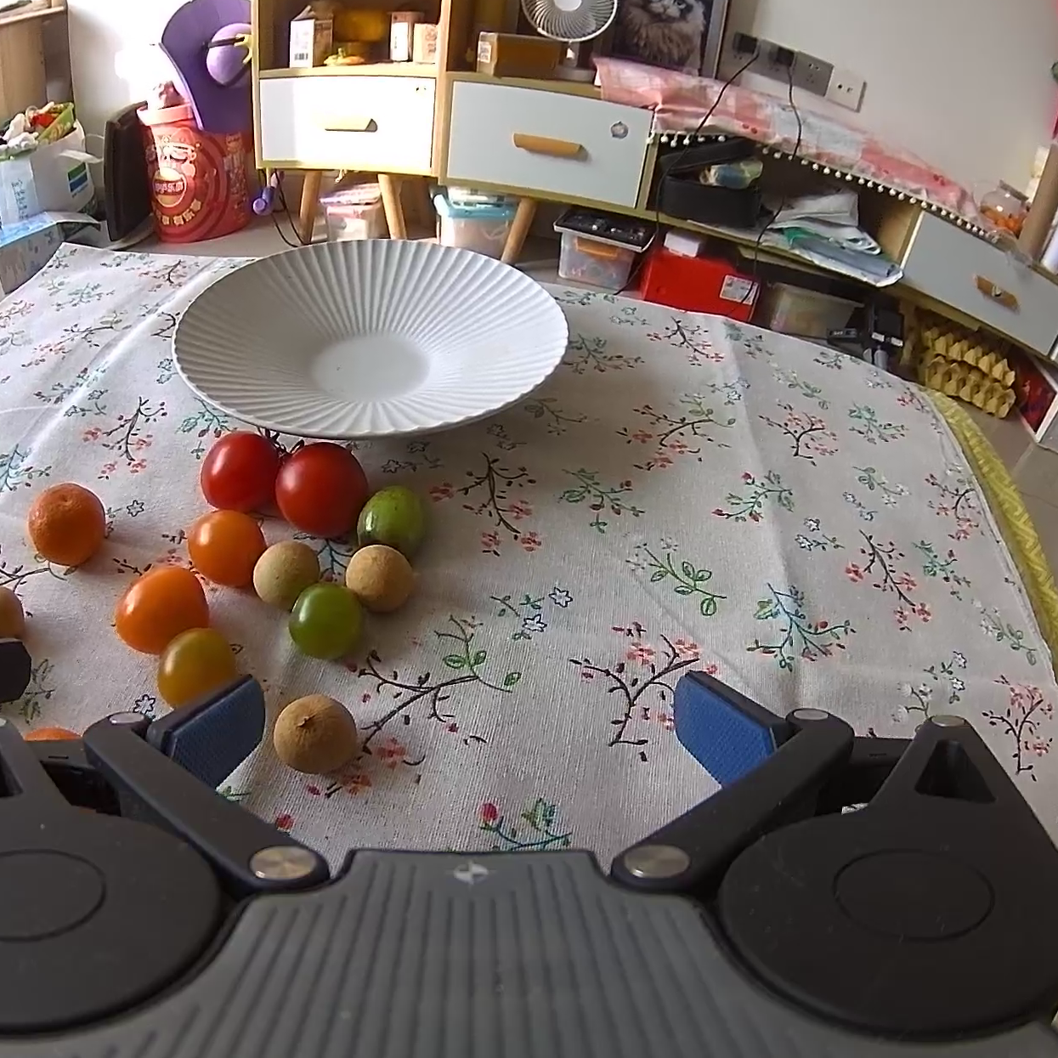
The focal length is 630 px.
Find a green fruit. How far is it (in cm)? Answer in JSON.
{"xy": [390, 518], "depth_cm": 24.1}
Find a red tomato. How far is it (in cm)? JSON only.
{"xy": [319, 488], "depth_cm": 24.7}
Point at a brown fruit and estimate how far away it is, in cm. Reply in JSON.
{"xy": [314, 730], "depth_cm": 18.1}
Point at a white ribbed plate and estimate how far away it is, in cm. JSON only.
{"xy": [347, 338], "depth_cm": 35.6}
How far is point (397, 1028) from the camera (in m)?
0.036
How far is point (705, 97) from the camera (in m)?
0.858
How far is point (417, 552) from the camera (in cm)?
25.5
